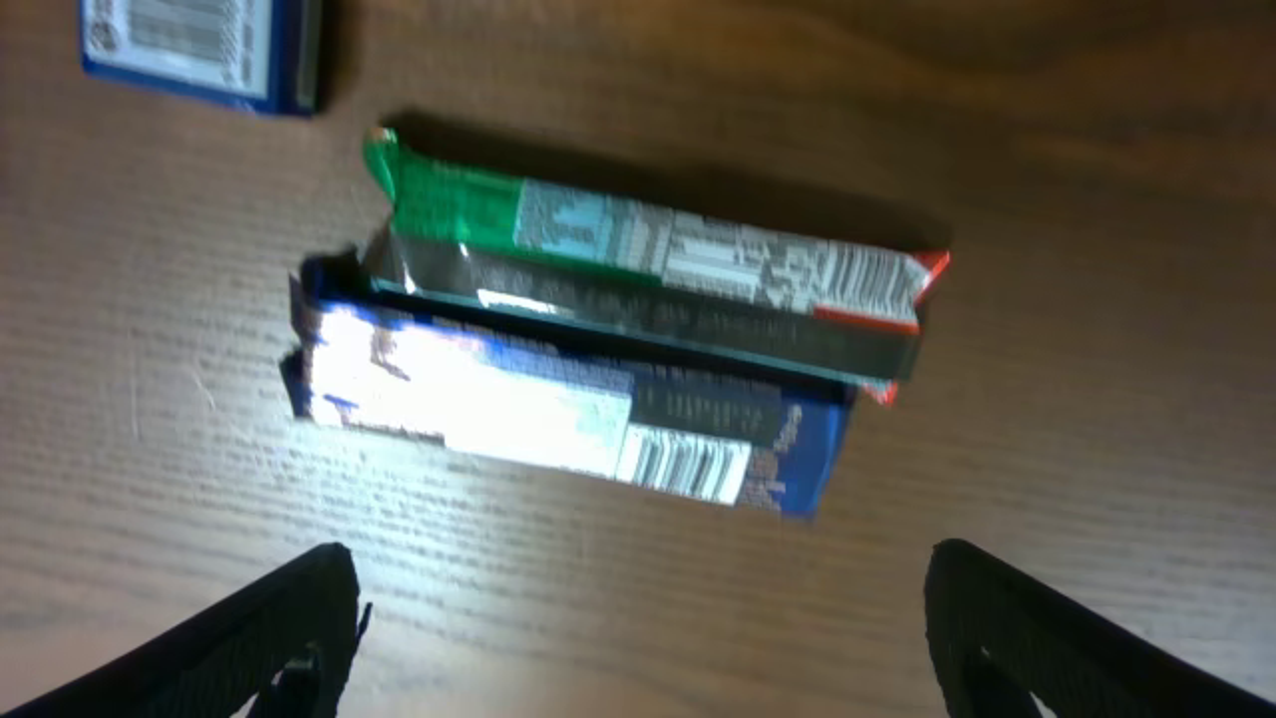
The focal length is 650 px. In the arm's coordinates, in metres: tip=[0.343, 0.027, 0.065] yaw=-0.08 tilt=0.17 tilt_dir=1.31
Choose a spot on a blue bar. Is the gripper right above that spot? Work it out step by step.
Blue bar: pixel (539, 407)
Where the gripper would land: (625, 441)
Gap right in the picture ≈ -0.020 m
Gap up in the picture ≈ 0.009 m
Picture right, in the arm's axes = (cos(yaw), sin(yaw)) = (cos(-0.08), sin(-0.08)) = (0.997, -0.080)
Picture up, in the arm's axes = (-sin(yaw), cos(yaw)) = (0.080, 0.997)
Move = gap right * picture right + gap up * picture up = -0.020 * (0.997, -0.080) + 0.009 * (0.080, 0.997) = (-0.019, 0.011) m
Target = tip + move = (0.343, 0.027) + (-0.019, 0.011) = (0.324, 0.038) m
Distance to move = sqrt((-0.019)^2 + 0.011^2) = 0.022 m
Lined up (within 0.02 m)? 0.022 >= 0.02, so no
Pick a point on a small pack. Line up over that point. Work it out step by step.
Small pack: pixel (200, 40)
Where the gripper would land: (625, 441)
Gap right in the picture ≈ -0.082 m
Gap up in the picture ≈ 0.086 m
Picture right, in the arm's axes = (cos(yaw), sin(yaw)) = (cos(-0.08), sin(-0.08)) = (0.997, -0.080)
Picture up, in the arm's axes = (-sin(yaw), cos(yaw)) = (0.080, 0.997)
Move = gap right * picture right + gap up * picture up = -0.082 * (0.997, -0.080) + 0.086 * (0.080, 0.997) = (-0.075, 0.092) m
Target = tip + move = (0.343, 0.027) + (-0.075, 0.092) = (0.268, 0.119) m
Distance to move = sqrt((-0.075)^2 + 0.092^2) = 0.119 m
Lined up before moving (within 0.02 m)? 0.119 >= 0.02, so no
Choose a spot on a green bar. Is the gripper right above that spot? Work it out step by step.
Green bar: pixel (658, 228)
Where the gripper would land: (625, 441)
Gap right in the picture ≈ 0.007 m
Gap up in the picture ≈ 0.050 m
Picture right, in the arm's axes = (cos(yaw), sin(yaw)) = (cos(-0.08), sin(-0.08)) = (0.997, -0.080)
Picture up, in the arm's axes = (-sin(yaw), cos(yaw)) = (0.080, 0.997)
Move = gap right * picture right + gap up * picture up = 0.007 * (0.997, -0.080) + 0.050 * (0.080, 0.997) = (0.011, 0.049) m
Target = tip + move = (0.343, 0.027) + (0.011, 0.049) = (0.354, 0.076) m
Distance to move = sqrt(0.011^2 + 0.049^2) = 0.050 m
Lined up (within 0.02 m)? 0.050 >= 0.02, so no
